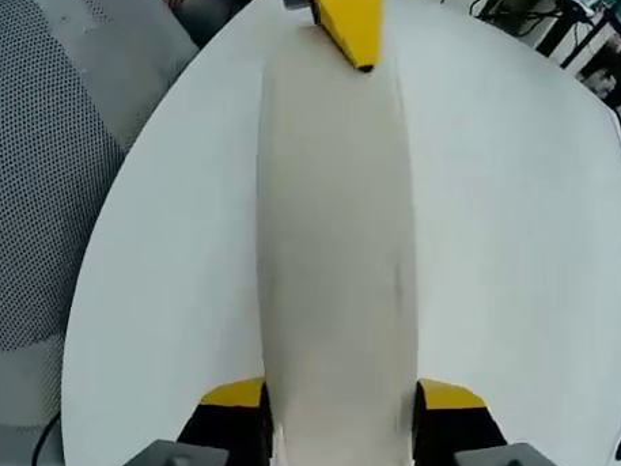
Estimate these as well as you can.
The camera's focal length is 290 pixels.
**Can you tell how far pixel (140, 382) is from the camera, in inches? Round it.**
Its depth is about 6 in.

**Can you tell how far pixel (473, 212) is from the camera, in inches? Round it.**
Its depth is about 7 in.

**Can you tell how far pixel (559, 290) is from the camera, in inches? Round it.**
Its depth is about 7 in.

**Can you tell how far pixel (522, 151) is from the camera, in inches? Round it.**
Its depth is about 8 in.

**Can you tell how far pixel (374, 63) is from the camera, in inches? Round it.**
Its depth is about 4 in.

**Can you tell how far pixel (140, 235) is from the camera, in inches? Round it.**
Its depth is about 7 in.

